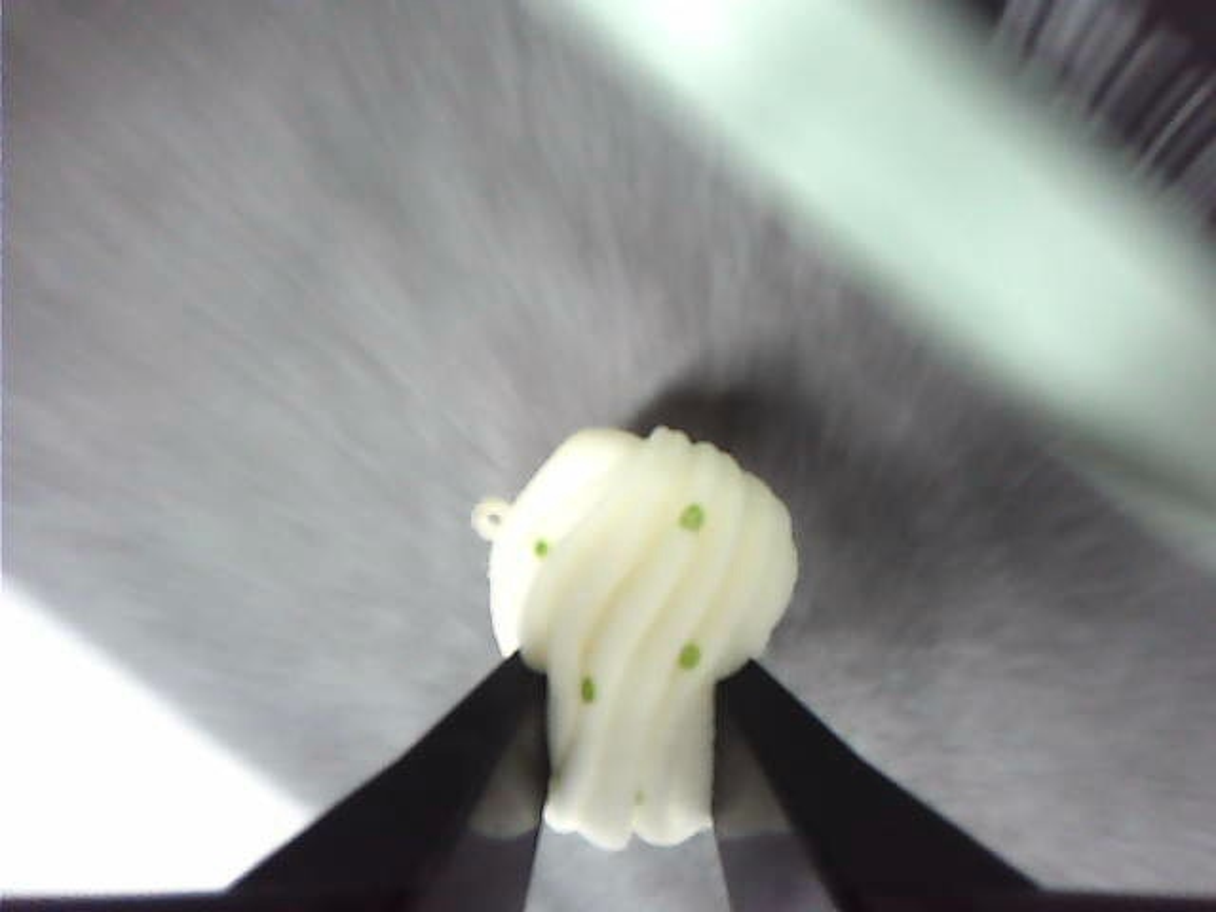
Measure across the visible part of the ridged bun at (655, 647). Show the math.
Actual span ≈ 5.2 cm
Edges: (614, 430), (692, 837)
Span in the image = √((692 − 614)² + (837 − 430)²) = 414 px
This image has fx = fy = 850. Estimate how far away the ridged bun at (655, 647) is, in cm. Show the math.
Depth = focal length × actual span / span in the image = 850 × 5.2 / 414 = 10.7 cm
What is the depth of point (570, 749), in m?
0.10
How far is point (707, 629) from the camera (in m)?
0.10
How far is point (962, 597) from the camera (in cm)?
14.5
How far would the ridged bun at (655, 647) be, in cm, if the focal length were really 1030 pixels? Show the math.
Depth = focal length × actual span / span in the image = 1030 × 5.2 / 414 = 12.9 cm
